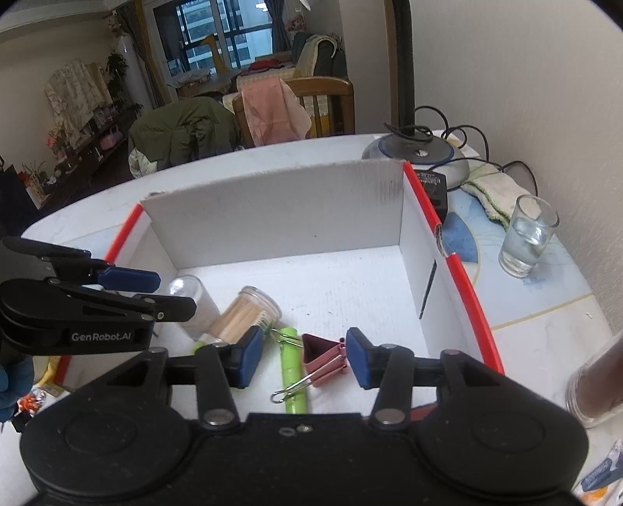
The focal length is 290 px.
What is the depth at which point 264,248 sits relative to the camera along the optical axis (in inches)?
12.82

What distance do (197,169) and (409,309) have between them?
49.2cm

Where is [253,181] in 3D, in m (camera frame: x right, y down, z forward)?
(-0.050, -0.081, 0.267)

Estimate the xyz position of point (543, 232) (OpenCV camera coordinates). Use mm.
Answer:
(239, -34, 218)

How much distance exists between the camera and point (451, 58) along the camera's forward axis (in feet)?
1.674

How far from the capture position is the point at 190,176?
20.84 inches

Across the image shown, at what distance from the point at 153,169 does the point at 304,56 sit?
60.09 inches

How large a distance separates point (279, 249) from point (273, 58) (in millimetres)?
4203

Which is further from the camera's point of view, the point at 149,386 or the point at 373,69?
the point at 373,69

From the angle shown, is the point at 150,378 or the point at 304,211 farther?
the point at 304,211

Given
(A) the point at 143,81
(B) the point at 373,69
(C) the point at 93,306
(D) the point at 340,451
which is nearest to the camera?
(D) the point at 340,451

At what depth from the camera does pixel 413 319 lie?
257 millimetres

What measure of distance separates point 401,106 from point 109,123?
12.186 ft

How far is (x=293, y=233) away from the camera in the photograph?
1.021 feet

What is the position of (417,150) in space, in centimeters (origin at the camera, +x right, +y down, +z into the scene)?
(17.8, -18.4, 41.2)

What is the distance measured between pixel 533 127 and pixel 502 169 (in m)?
0.106

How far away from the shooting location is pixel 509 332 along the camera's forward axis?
226 mm

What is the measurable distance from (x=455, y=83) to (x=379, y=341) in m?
0.663

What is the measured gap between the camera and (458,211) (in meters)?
0.350

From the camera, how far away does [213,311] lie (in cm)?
25.0

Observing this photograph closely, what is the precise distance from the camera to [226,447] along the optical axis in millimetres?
47

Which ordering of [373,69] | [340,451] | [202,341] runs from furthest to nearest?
[373,69] > [202,341] > [340,451]
